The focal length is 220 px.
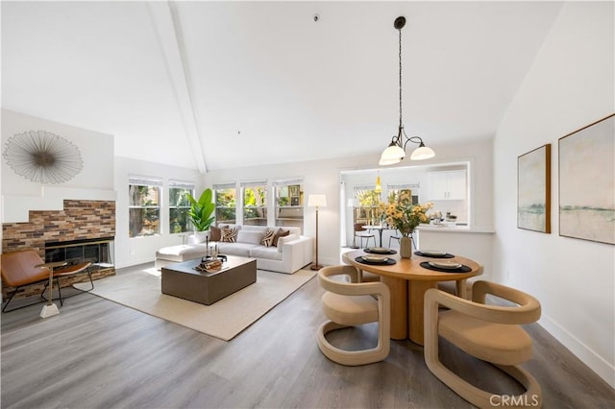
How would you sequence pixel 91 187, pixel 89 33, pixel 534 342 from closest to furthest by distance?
1. pixel 534 342
2. pixel 89 33
3. pixel 91 187

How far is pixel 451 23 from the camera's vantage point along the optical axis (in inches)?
88.4

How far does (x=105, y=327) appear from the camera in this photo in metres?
2.38

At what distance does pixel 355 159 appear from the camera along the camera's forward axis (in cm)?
475

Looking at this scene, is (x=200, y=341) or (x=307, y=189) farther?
(x=307, y=189)

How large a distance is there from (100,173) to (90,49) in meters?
2.25

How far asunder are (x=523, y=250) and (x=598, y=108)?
5.75 feet

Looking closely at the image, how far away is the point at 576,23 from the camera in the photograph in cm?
193

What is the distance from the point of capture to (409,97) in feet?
10.4

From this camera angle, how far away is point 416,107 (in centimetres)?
330

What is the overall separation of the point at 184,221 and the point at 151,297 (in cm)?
327

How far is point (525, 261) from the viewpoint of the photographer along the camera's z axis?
8.98ft

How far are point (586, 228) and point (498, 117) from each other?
83.9 inches

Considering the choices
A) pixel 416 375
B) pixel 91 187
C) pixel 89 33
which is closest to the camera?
pixel 416 375

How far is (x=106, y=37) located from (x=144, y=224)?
3.86 meters

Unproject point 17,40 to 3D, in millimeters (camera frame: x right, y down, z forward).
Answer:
(-3235, -1829, 2455)

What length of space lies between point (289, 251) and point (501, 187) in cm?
362

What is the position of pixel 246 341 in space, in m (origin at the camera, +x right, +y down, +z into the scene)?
(-0.60, 1.34, 2.16)

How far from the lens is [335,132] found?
4.17 metres

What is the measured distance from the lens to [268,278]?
3945 mm

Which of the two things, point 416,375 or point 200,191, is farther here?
point 200,191

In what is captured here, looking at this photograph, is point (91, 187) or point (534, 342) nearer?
point (534, 342)

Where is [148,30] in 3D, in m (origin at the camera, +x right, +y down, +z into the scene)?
(-1.98, -2.18, 2.74)
